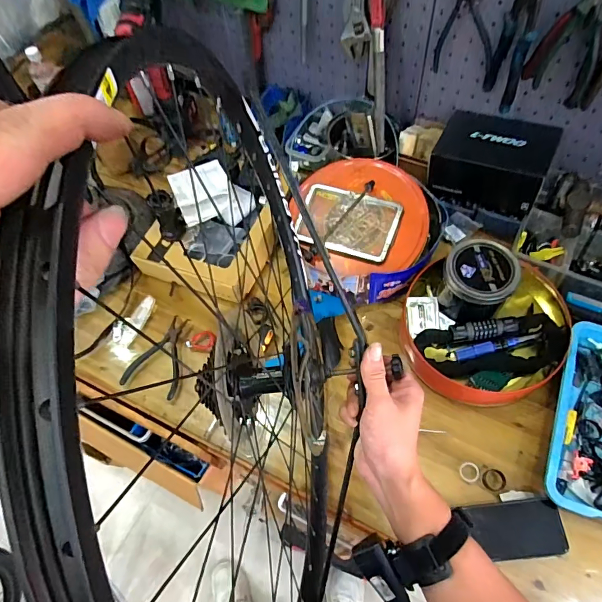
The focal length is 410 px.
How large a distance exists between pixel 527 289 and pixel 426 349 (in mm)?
226

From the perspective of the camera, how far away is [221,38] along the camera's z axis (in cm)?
104.3

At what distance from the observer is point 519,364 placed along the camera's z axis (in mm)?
698

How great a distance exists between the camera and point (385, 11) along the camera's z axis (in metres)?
0.769

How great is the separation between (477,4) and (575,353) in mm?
589

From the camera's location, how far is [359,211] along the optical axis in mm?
811

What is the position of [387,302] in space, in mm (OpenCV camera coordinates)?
(172, 10, 788)

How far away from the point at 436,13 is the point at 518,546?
0.881 m

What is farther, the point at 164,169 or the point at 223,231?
the point at 164,169

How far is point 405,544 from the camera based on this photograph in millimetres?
326

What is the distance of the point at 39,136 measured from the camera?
0.157m

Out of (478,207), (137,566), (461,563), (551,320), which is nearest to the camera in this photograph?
(461,563)

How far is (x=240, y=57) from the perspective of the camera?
1.065 meters

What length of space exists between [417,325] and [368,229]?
0.670ft

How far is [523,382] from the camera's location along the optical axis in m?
0.699

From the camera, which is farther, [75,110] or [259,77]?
[259,77]

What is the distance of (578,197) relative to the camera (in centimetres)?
74.4

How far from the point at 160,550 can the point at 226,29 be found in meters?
1.534

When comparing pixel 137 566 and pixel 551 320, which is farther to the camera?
pixel 137 566

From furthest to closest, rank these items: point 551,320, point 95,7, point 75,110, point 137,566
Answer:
point 137,566 > point 95,7 > point 551,320 > point 75,110

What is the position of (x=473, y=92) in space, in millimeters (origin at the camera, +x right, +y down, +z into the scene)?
(334, -387, 824)

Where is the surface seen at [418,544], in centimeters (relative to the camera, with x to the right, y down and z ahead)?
(10.2, 21.2, 31.9)

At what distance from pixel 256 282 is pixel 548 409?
0.570 meters
